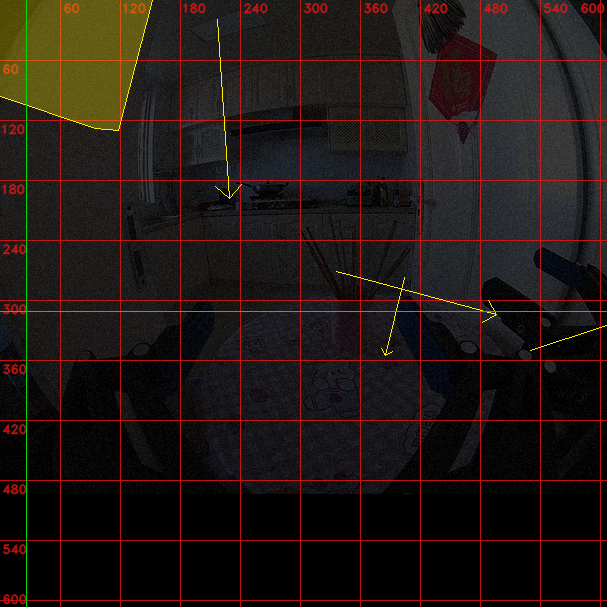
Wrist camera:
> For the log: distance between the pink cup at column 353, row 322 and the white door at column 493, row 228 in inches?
My estimate is 18.3 in.
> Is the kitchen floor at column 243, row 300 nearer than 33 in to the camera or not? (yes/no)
No.
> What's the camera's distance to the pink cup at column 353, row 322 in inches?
The depth is 15.4 in.
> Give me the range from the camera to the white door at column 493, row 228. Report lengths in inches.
About 19.0 in from the camera.
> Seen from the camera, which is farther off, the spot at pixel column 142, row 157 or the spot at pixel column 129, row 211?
Farther: the spot at pixel column 142, row 157
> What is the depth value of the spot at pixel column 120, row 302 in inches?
Close to 10.2 in.
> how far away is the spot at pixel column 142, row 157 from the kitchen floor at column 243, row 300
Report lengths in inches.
Best guess: 73.2 in.
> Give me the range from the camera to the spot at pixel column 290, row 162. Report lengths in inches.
97.5 in from the camera.
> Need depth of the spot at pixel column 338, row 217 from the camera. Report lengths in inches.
78.0 in, roughly.
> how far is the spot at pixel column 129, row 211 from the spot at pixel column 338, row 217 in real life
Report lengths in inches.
Around 70.0 in.
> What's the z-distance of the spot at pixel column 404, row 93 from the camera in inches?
The camera is 69.9 in from the spot at pixel column 404, row 93.
